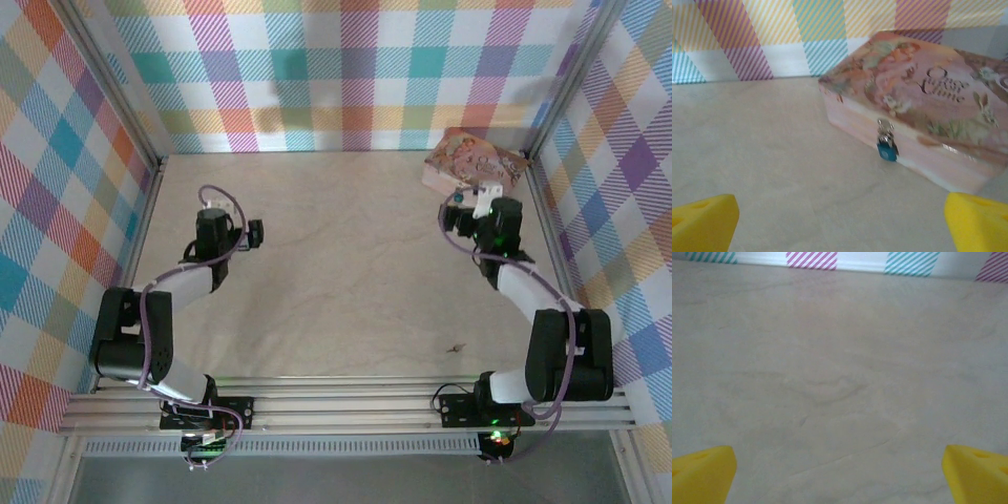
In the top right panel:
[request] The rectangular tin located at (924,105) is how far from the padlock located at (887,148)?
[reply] Around 7.3 centimeters
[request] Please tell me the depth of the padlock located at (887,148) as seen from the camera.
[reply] Around 27.5 centimeters
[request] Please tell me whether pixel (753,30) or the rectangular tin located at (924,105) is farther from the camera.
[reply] Pixel (753,30)
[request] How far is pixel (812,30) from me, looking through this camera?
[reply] Around 38.9 centimeters
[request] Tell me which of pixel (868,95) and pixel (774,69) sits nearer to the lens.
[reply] Pixel (868,95)
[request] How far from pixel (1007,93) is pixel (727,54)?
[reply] Around 49.6 centimeters
